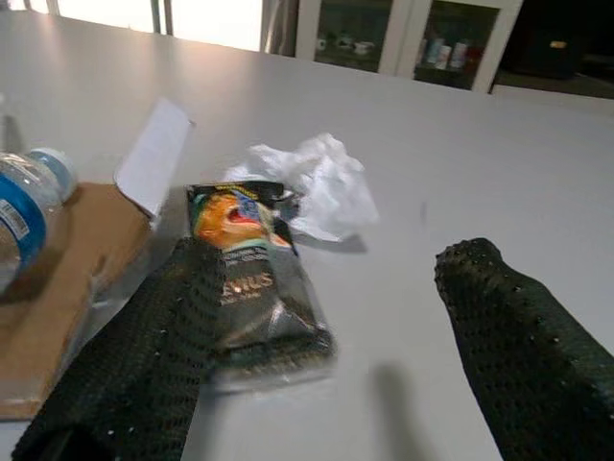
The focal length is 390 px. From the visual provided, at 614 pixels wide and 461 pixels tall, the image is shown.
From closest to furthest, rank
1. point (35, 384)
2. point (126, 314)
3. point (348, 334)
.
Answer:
point (126, 314), point (35, 384), point (348, 334)

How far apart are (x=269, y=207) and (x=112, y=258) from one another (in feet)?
0.254

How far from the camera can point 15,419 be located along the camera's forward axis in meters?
0.125

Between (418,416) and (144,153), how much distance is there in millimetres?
152

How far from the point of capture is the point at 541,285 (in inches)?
2.92

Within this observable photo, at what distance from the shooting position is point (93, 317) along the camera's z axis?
6.22 inches

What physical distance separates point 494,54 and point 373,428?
1.439m

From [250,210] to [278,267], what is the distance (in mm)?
36

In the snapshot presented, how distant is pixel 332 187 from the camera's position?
0.220m

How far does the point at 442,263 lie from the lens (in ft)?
0.321

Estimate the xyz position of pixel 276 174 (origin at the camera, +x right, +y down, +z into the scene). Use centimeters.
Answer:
(-1.8, -3.1, 23.3)

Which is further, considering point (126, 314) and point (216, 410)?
point (216, 410)

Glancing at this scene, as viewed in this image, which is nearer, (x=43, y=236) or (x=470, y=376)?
(x=470, y=376)

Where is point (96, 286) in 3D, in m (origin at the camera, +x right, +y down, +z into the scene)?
(-0.091, 0.026, 0.167)

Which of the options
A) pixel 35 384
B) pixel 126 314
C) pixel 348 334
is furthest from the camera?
pixel 348 334

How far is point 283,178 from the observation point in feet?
0.758

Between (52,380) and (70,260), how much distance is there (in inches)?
2.52

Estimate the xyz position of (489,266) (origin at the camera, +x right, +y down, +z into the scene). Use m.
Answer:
(0.038, 0.009, 0.082)

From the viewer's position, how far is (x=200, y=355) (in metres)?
0.081

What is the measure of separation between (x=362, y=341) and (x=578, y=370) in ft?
0.375

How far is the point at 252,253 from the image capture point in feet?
0.524

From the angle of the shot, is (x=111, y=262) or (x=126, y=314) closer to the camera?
(x=126, y=314)

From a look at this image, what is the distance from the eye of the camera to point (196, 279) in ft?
0.250
